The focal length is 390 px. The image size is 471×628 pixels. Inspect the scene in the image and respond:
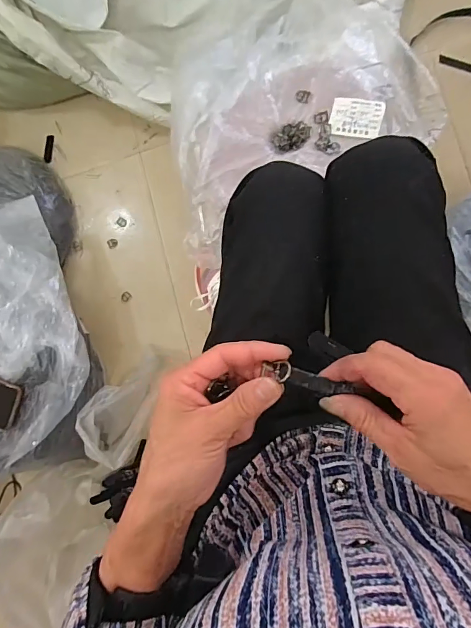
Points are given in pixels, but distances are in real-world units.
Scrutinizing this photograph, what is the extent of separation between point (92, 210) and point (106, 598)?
2.515 ft

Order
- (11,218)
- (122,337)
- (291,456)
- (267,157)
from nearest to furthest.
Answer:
1. (291,456)
2. (267,157)
3. (11,218)
4. (122,337)

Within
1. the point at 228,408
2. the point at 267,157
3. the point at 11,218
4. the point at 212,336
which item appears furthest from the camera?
the point at 11,218

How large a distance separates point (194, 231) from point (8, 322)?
0.345 m

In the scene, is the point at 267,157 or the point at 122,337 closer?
the point at 267,157

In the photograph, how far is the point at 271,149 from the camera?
60.9cm

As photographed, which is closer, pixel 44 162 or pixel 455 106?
pixel 455 106

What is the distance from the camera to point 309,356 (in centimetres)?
37.5

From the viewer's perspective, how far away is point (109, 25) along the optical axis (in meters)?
0.724

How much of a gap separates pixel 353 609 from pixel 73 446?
2.166 ft

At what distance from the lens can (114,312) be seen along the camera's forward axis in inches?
32.69

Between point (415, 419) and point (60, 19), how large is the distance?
2.940ft

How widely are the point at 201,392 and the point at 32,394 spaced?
1.690ft

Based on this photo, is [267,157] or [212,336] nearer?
[212,336]

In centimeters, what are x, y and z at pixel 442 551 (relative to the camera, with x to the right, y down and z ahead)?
(11.7, 13.5, 22.1)

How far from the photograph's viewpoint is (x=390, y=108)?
63.4cm

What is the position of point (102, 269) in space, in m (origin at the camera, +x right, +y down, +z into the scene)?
(-0.290, -0.097, 0.842)

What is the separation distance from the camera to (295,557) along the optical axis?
222mm

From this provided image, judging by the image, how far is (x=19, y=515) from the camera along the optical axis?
656 mm

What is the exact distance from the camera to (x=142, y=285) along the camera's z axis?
2.708ft

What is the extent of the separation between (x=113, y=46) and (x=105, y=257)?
398 mm

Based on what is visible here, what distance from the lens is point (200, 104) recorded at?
24.27 inches

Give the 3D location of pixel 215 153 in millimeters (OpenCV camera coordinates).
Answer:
(-32, -246, 603)
